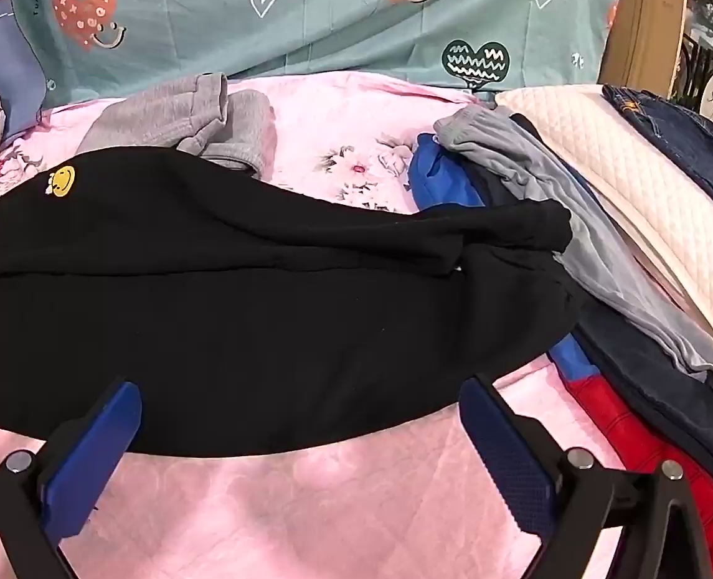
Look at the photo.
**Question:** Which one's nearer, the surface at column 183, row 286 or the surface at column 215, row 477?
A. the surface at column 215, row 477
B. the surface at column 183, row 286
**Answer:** A

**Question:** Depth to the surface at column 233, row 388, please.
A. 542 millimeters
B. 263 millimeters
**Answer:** B

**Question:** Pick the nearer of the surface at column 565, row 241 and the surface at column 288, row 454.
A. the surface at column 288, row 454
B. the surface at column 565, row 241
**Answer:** A

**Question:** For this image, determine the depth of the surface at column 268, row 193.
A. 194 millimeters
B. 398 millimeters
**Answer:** B

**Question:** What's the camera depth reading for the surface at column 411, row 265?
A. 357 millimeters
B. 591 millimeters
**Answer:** A

